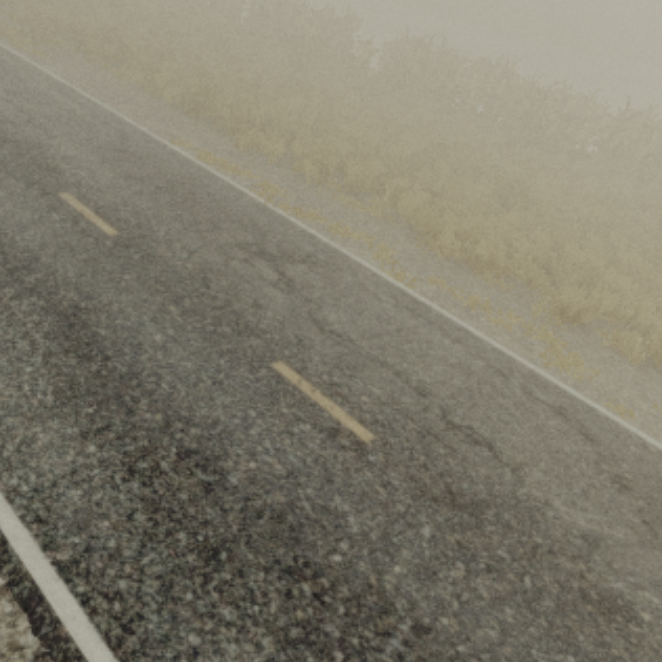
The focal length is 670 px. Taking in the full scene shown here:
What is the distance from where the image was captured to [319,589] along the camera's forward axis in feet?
17.8

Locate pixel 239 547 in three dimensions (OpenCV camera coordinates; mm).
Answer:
(-788, 1848, 5523)

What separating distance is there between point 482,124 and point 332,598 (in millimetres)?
19974

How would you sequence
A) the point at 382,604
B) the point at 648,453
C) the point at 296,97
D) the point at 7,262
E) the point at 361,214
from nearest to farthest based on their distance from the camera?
the point at 382,604, the point at 7,262, the point at 648,453, the point at 361,214, the point at 296,97

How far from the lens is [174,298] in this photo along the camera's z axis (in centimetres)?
853

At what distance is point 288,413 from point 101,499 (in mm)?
2339

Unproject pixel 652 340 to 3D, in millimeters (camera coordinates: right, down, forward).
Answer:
(5158, 220, 12188)

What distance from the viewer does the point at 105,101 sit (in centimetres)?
1568

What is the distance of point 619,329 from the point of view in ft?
37.9

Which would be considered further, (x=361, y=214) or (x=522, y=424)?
(x=361, y=214)

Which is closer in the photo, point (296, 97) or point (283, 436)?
point (283, 436)

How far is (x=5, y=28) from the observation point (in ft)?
62.5

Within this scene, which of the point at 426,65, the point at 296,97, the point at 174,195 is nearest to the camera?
the point at 174,195

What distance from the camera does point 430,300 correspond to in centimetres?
1116

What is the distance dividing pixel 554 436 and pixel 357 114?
13.7 m

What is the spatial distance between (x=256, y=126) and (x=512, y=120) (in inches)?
410

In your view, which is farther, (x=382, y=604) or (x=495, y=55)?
(x=495, y=55)

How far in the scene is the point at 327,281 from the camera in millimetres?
10293

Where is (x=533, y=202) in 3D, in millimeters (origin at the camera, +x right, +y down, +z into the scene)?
(4371, -2827, 16387)

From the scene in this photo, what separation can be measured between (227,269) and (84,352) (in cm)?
304

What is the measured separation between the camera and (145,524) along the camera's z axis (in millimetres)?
5429
